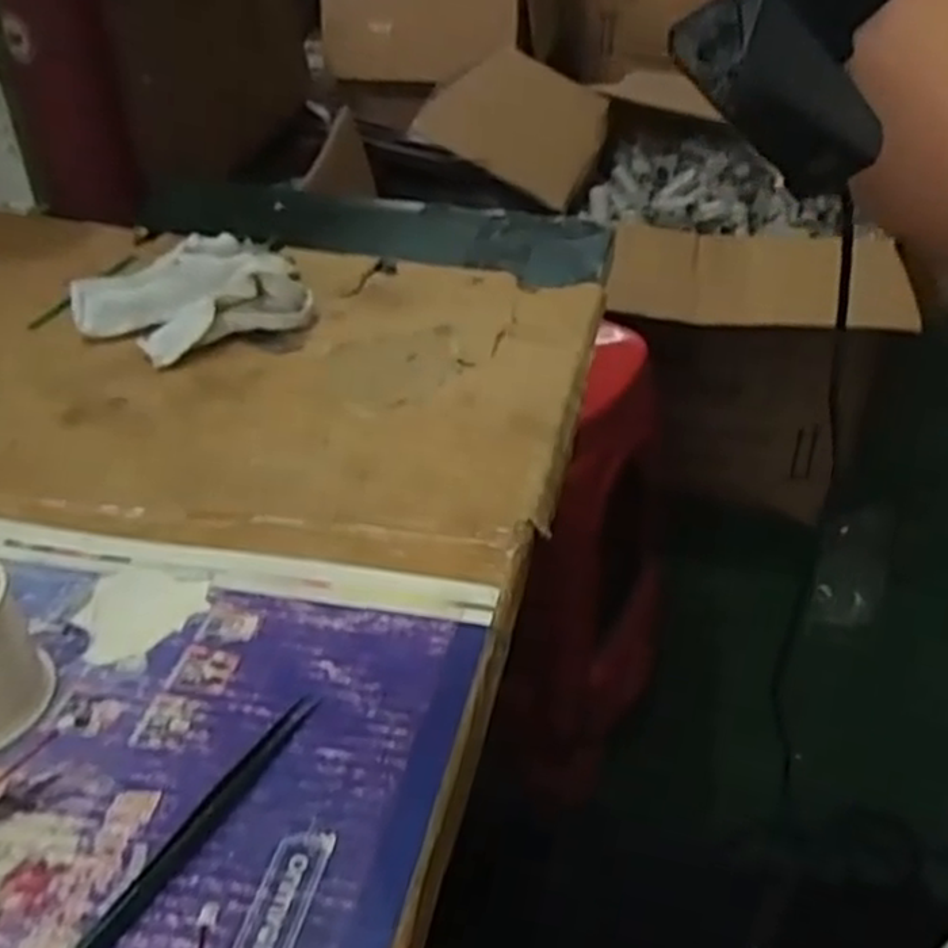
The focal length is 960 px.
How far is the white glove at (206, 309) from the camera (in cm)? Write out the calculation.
Edges: (76, 330), (294, 266)
Real span ≈ 12.8 cm
Span in pixels = sqrt((294 - 76)^2 + (330 - 266)^2) = 227 px
Distance = focal length * real span / span in pixels = 960 * 12.8 / 227 = 54.1 cm
